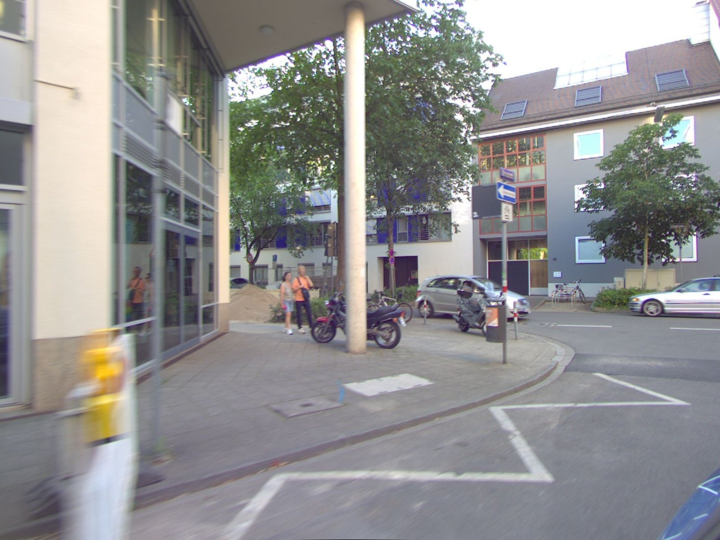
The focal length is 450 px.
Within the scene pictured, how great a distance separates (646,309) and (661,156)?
25.4 feet

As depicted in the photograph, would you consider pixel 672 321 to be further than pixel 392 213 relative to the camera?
No

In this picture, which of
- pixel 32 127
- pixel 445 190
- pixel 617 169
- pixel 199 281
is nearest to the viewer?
pixel 32 127

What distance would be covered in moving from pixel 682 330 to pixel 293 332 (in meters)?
10.1

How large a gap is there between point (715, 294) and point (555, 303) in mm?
7563

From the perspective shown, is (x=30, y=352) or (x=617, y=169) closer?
(x=30, y=352)

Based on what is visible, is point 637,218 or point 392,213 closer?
point 637,218

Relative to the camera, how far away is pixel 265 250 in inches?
1479

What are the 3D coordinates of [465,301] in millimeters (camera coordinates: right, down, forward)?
(3024, 862, 12929)

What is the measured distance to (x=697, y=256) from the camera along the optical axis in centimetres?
2316

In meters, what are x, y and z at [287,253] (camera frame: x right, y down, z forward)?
(-5.89, -1.28, 36.36)

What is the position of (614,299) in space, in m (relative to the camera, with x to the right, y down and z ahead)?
(11.09, 1.24, 19.63)

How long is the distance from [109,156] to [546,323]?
1290cm

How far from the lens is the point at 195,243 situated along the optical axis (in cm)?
965

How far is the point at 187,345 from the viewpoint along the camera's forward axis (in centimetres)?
877

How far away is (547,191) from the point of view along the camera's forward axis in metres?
26.7

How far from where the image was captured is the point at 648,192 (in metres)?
17.0

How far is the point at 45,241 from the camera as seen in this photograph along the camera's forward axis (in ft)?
16.3

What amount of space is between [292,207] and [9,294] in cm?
2813

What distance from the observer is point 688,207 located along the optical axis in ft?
59.3

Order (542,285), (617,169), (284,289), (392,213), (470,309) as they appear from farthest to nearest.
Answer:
(542,285) → (392,213) → (617,169) → (470,309) → (284,289)

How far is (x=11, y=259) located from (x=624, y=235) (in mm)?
21629

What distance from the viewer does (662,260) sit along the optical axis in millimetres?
23876
